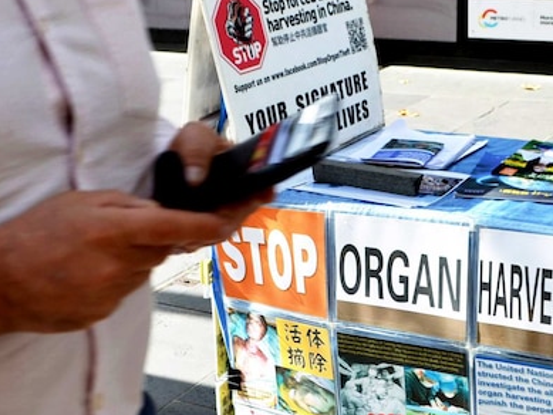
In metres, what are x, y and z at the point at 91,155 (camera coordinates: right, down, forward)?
(-0.21, -0.06, 1.25)

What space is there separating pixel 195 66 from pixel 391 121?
13.8 ft

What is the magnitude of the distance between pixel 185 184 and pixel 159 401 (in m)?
2.90

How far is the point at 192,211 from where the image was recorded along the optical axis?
1.18 m

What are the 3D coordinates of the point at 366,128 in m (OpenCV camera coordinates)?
(0.29, -0.26, 3.57)

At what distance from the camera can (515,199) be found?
2.85m

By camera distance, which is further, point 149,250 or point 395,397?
point 395,397

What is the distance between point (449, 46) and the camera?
8961 millimetres

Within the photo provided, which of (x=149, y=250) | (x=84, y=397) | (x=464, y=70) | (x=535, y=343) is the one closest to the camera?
(x=149, y=250)

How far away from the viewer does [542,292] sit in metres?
2.62

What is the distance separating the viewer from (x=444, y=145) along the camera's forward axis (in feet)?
10.7

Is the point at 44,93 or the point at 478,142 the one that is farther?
the point at 478,142

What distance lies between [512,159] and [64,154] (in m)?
2.17

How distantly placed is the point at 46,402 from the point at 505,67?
802cm

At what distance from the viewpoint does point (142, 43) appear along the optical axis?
138 centimetres

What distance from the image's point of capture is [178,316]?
4803mm

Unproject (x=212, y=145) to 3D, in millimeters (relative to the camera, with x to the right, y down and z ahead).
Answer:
(-84, -81, 1448)

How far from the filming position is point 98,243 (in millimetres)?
1056

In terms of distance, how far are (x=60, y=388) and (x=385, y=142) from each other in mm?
2175

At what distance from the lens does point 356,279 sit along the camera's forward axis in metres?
2.88

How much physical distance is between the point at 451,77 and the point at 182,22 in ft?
9.29

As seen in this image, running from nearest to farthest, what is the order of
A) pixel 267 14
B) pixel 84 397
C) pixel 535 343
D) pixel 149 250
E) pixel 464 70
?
pixel 149 250
pixel 84 397
pixel 535 343
pixel 267 14
pixel 464 70

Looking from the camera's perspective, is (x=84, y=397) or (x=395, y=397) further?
(x=395, y=397)
